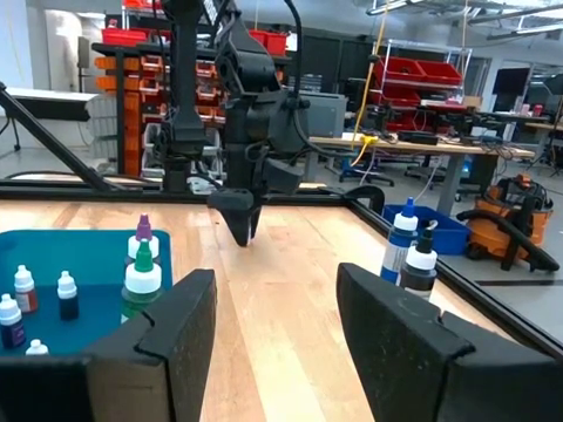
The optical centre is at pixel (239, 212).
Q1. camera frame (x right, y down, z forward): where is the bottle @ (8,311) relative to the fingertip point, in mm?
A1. (-211, 67, 218)

